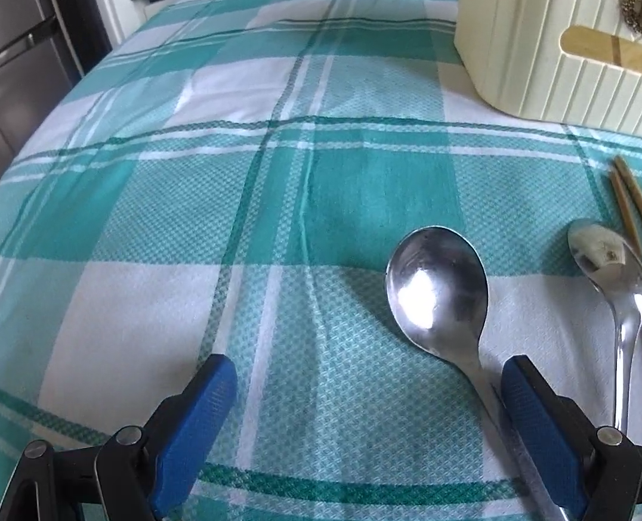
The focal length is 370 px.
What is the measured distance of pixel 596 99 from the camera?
0.157m

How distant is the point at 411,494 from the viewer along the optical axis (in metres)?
0.091

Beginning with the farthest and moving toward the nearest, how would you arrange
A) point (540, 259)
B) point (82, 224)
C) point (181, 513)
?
point (82, 224) > point (540, 259) > point (181, 513)

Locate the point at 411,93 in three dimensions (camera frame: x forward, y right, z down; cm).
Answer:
(20.1, 5.3, -10.1)

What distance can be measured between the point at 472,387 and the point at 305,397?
0.054 metres

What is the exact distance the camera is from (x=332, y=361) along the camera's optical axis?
0.118 meters

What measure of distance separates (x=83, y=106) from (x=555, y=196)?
0.361 metres

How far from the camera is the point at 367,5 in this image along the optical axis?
1.006 ft

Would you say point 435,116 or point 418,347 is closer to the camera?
point 418,347

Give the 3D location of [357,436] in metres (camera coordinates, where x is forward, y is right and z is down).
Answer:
(0.104, 0.010, 0.054)

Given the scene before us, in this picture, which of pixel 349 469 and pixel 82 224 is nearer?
pixel 349 469

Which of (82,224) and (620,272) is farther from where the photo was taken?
(82,224)

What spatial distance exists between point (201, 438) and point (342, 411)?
0.145ft

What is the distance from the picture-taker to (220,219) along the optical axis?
160mm

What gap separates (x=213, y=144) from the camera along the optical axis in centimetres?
19.3

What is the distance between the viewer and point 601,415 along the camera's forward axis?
0.297 feet

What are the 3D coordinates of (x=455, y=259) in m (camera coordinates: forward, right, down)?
(0.111, 0.042, 0.000)

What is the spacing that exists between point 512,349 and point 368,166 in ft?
0.339

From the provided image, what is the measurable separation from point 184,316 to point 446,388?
9.8cm

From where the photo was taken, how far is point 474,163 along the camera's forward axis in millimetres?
164

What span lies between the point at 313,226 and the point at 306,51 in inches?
6.86

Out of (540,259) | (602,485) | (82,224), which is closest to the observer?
(602,485)

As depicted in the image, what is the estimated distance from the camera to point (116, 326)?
0.135 metres
